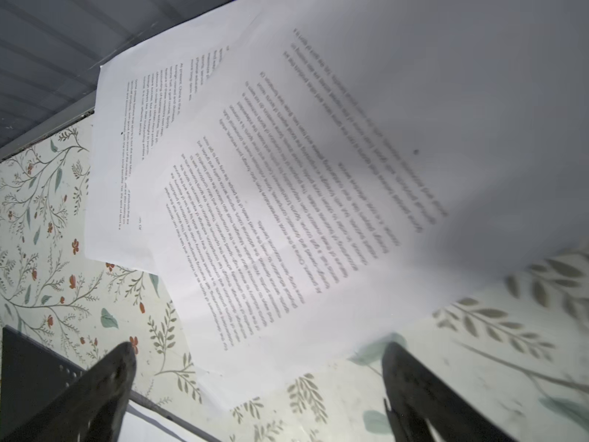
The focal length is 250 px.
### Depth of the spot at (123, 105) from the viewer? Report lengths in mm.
Maybe 234 mm.

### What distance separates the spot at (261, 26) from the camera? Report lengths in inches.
6.9 in, roughly.

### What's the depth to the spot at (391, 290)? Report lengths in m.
The camera is 0.143 m from the spot at (391, 290).

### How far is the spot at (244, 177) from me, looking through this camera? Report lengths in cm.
Somewhere near 17.9 cm.

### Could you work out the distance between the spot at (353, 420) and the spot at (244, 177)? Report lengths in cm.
Looks like 15.6 cm.

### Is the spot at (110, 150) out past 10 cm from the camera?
yep

